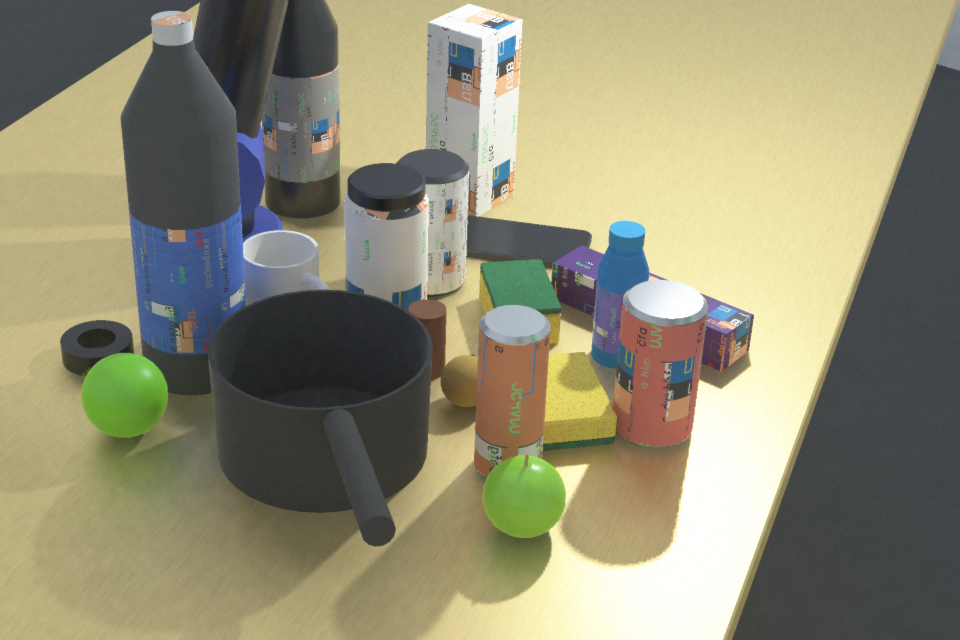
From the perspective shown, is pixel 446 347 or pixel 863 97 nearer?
pixel 446 347

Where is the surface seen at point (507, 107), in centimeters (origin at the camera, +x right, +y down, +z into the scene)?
(2.7, -21.0, 158.1)

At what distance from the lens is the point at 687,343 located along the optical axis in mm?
1229

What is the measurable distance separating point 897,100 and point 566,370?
0.77 meters

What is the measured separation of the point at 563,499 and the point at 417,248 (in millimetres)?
292

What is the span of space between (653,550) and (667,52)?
3.186ft

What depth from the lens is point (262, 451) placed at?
117.7 cm

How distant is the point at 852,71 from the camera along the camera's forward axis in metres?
1.96

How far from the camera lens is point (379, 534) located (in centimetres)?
100.2

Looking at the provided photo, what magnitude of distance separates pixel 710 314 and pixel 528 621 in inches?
15.39

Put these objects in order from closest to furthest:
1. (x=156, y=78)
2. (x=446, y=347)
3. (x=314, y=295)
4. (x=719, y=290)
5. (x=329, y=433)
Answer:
(x=329, y=433), (x=156, y=78), (x=314, y=295), (x=446, y=347), (x=719, y=290)

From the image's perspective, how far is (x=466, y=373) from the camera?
4.251ft

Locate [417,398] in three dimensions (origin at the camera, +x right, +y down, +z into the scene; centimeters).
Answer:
(-4.7, 5.9, 119.6)

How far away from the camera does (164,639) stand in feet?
3.53

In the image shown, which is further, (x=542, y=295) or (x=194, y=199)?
(x=542, y=295)

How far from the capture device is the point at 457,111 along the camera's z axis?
1.56m

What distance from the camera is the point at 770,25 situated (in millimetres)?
2088

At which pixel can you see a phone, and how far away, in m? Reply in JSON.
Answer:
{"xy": [521, 240], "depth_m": 1.552}
